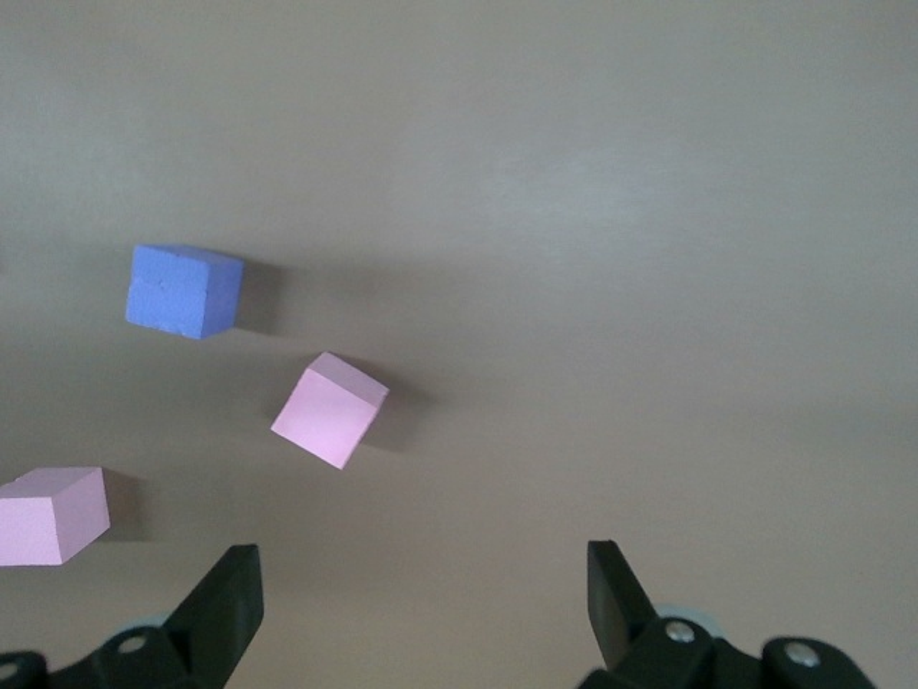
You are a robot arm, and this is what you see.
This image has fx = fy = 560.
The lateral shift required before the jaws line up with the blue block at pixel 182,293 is 19 centimetres to the left.
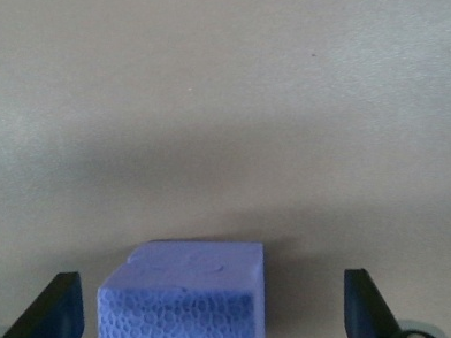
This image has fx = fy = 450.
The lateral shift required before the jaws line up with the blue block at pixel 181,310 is 1 centimetre to the left.
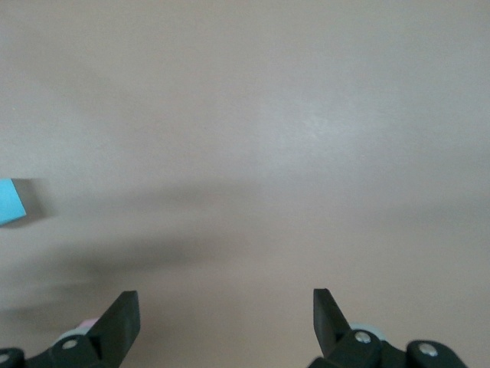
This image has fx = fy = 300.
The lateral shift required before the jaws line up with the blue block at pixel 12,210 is 33 centimetres to the left.
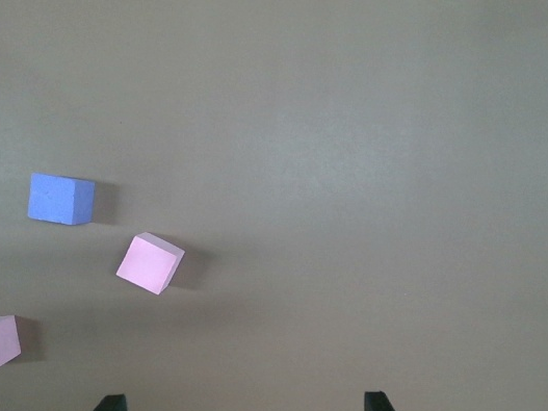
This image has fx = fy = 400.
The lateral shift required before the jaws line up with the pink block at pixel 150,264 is 15 centimetres to the left.
